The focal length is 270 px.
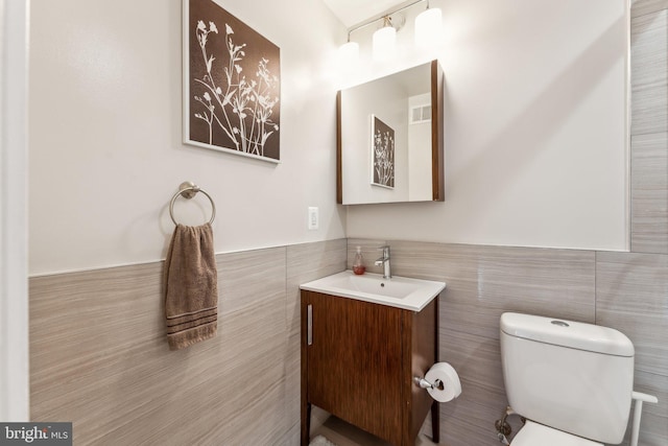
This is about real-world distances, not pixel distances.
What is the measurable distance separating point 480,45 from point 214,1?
4.03 feet

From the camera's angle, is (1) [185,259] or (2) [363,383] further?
(2) [363,383]

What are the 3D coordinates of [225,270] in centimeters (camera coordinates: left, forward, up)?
(42, 102, -18)

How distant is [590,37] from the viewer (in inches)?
43.1

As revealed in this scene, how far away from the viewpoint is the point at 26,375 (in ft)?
1.39

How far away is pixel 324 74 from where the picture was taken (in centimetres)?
156

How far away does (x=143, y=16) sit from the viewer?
801 mm

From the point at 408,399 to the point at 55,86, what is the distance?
1519 mm

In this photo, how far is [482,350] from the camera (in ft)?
4.25

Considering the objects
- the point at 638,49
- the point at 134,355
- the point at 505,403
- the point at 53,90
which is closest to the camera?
the point at 53,90

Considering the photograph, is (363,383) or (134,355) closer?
(134,355)

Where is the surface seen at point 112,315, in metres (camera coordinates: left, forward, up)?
(0.62, 0.74, -0.26)

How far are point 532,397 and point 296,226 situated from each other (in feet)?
4.01

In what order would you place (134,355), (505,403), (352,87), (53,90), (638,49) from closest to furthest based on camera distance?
(53,90), (134,355), (638,49), (505,403), (352,87)

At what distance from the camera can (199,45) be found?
3.01 feet

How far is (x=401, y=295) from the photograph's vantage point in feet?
4.69

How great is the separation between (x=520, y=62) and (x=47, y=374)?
200 cm

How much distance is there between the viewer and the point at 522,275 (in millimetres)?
1214

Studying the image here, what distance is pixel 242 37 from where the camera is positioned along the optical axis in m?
1.06

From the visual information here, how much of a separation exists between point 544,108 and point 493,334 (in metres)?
1.07

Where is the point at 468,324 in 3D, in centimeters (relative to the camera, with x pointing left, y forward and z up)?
(-67, 133, -51)

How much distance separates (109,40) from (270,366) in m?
1.30

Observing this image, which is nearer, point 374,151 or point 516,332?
point 516,332
